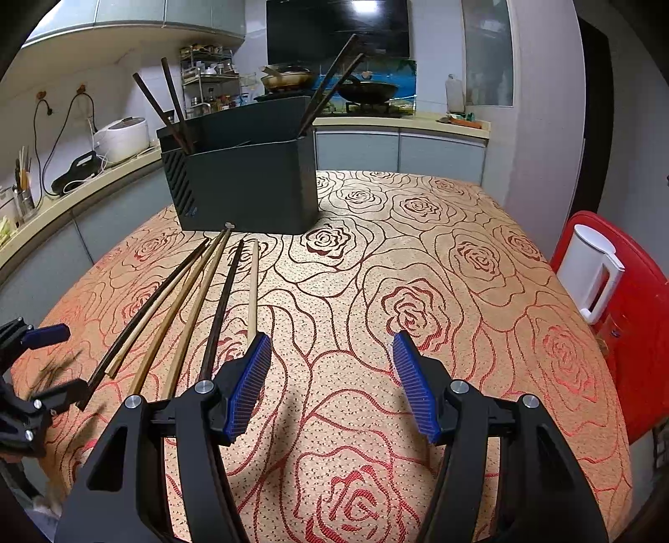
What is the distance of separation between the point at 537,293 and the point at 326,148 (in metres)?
1.047

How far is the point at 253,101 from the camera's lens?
1.359 meters

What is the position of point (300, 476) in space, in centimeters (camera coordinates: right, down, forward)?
(-1.6, 10.5, 10.2)

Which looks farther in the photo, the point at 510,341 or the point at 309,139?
the point at 309,139

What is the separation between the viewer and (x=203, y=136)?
28.6cm

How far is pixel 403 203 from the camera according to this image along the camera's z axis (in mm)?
376

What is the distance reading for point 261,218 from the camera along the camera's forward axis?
304 mm

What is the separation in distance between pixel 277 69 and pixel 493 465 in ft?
4.986

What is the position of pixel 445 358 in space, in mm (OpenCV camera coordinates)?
(78, 58, 159)

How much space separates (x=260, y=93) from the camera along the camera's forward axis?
1.368 meters

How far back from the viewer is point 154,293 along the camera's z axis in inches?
8.69

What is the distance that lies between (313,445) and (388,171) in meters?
1.103

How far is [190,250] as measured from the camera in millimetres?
293

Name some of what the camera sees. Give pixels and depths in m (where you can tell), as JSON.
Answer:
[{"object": "curved counter", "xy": [63, 205]}, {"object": "dark utensil holder", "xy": [247, 184], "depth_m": 0.278}, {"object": "red stool", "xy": [627, 318]}, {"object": "white jug", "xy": [594, 272]}, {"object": "rice cooker", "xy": [121, 138]}]

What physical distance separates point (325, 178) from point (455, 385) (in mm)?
487

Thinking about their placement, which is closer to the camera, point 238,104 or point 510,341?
point 510,341

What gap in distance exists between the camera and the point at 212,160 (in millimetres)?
264

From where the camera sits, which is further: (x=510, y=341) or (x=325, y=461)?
(x=510, y=341)
